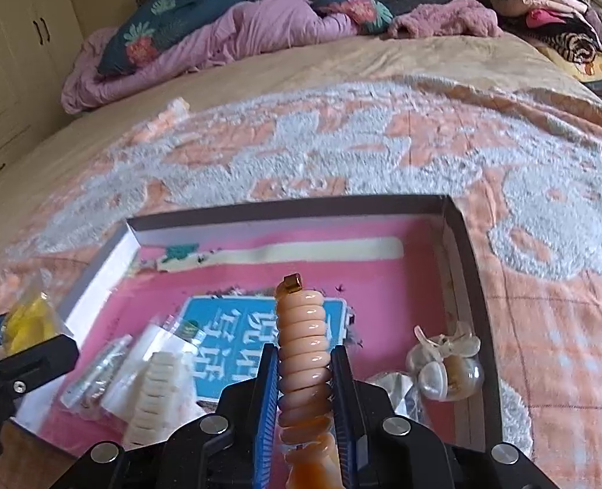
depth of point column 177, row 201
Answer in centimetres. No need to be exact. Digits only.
41

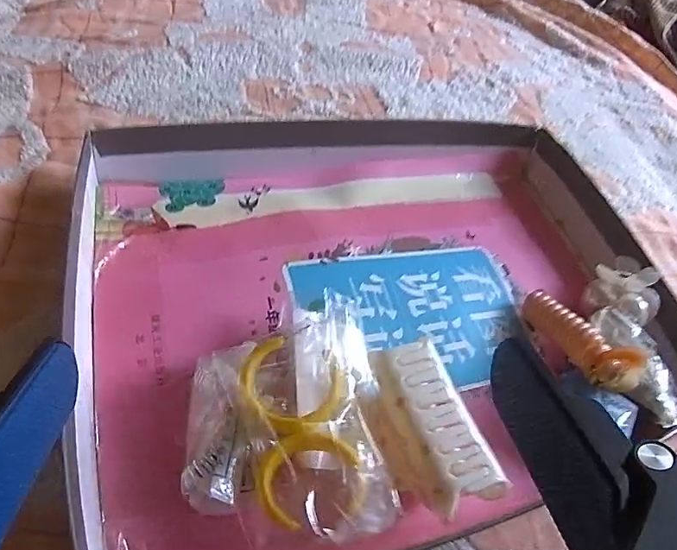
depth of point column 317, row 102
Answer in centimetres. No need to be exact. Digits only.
37

